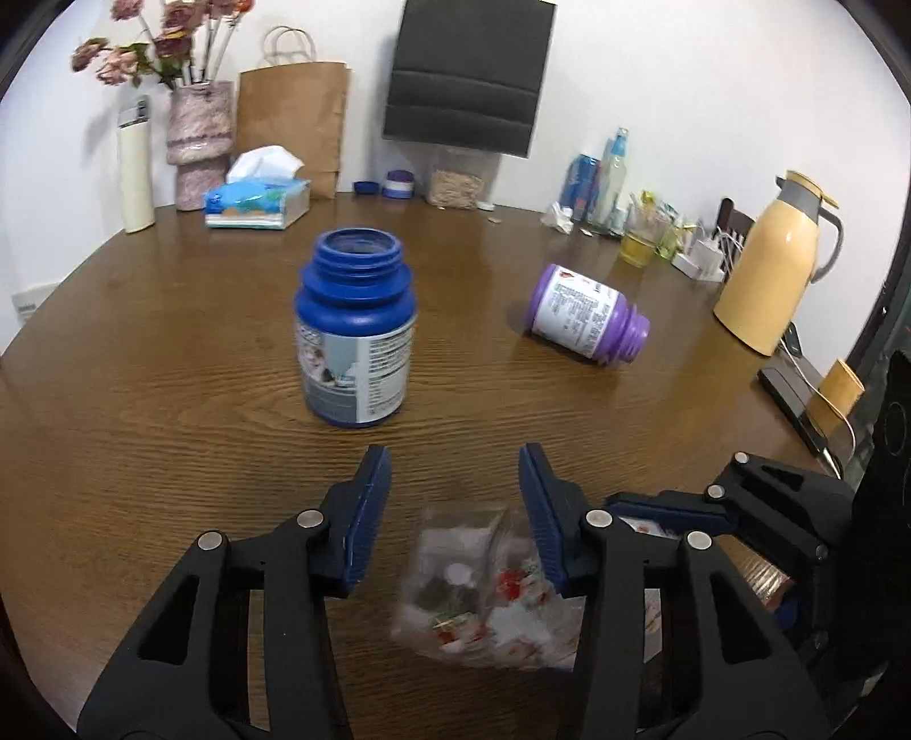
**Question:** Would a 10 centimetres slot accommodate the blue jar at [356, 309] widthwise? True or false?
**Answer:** true

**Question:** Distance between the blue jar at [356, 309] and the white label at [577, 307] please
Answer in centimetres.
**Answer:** ~17.7 centimetres

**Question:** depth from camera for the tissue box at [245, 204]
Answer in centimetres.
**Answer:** 37.3 centimetres from the camera.

